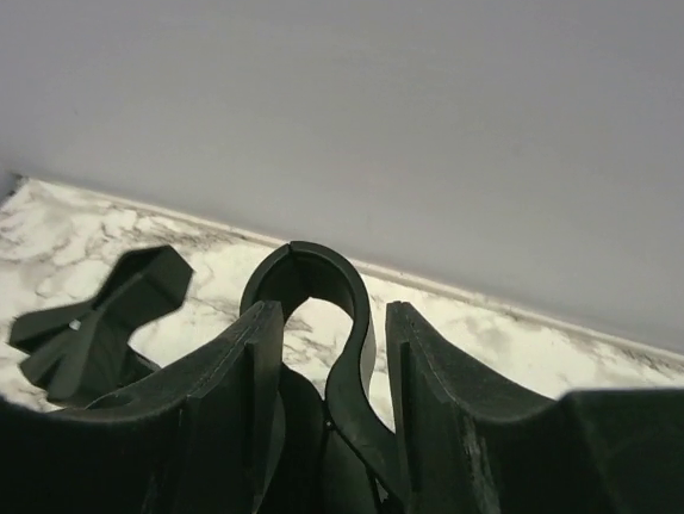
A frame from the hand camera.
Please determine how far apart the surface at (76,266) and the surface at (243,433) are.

498 millimeters

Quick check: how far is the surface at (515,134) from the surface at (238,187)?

269 millimeters

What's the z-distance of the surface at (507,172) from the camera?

308 millimeters

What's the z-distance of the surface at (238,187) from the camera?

455 millimeters

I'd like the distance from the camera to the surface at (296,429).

130 millimeters

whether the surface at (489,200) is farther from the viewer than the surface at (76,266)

no

